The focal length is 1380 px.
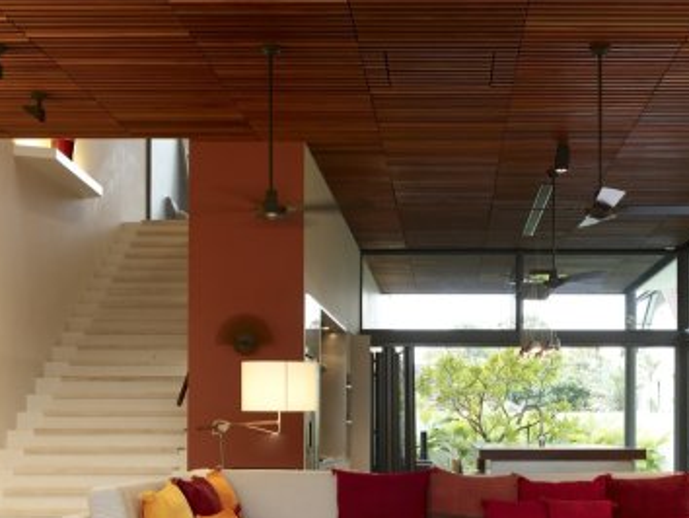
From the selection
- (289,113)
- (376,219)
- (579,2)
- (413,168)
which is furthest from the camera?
(376,219)

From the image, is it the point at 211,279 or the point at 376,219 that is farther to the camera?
the point at 376,219

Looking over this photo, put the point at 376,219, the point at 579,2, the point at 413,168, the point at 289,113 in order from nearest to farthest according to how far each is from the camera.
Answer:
the point at 579,2, the point at 289,113, the point at 413,168, the point at 376,219

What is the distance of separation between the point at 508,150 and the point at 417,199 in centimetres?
225

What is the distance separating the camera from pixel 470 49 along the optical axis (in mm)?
7323

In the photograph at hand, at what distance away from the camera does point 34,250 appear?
11.6 meters

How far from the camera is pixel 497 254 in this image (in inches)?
585

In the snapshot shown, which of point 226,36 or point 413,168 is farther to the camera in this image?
point 413,168

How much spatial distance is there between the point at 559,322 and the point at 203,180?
588 cm

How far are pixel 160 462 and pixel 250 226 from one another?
6.62 ft

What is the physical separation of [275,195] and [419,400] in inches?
251

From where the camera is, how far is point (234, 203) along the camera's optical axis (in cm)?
991

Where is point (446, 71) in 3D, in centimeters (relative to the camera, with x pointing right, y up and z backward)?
(58, 106, -777)

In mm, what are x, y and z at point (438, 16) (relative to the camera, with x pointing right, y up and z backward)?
(462, 1182, -6743)

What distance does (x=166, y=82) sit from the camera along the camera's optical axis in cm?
822

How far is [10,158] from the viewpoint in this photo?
10898 mm

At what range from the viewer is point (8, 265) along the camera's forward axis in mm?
10984

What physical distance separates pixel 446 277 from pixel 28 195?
515cm

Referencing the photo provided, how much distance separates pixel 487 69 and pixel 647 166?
3.14m

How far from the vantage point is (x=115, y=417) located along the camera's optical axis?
11.3 metres

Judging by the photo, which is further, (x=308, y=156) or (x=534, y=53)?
(x=308, y=156)

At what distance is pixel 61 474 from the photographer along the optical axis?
34.4 ft

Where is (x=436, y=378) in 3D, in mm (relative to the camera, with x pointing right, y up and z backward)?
(988, -1276, -14720)
